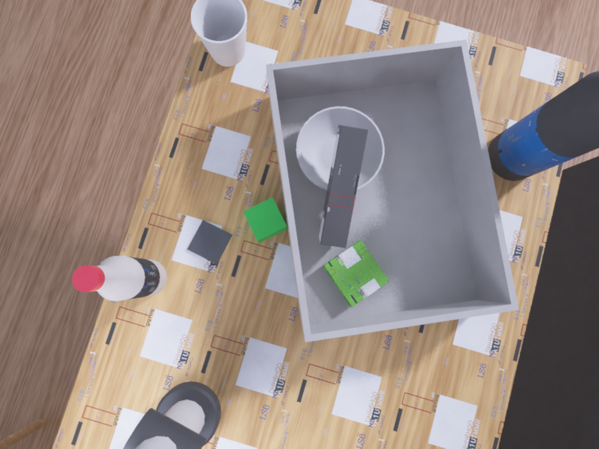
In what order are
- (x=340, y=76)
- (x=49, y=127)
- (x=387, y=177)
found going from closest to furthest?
1. (x=340, y=76)
2. (x=387, y=177)
3. (x=49, y=127)

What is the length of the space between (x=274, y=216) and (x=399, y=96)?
308mm

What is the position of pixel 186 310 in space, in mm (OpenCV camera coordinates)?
(-184, 139, 736)

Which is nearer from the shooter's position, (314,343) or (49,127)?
(314,343)

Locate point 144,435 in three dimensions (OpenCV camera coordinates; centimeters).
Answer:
(-18.0, 24.6, 52.8)

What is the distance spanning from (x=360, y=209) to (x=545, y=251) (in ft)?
2.585

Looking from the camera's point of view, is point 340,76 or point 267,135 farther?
point 267,135

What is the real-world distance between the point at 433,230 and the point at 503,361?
0.791 ft

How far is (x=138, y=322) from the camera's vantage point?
732 mm

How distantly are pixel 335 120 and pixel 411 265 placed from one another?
0.890 feet

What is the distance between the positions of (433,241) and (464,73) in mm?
266

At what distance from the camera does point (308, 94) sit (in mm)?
771

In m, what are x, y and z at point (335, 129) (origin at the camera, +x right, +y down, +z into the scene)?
(0.060, -0.160, 0.765)

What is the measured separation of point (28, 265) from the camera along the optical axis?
1563 millimetres

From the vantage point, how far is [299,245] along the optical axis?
29.50 inches

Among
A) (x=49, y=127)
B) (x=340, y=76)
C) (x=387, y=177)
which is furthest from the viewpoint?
(x=49, y=127)

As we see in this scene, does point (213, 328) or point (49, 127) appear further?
point (49, 127)

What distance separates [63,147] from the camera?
1613 mm

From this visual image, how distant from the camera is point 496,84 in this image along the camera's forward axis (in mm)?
793

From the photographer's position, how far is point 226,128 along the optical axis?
77.2 cm

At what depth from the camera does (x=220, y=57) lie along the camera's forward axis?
2.431ft

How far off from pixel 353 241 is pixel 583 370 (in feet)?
2.111

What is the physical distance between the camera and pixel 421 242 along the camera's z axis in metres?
0.755
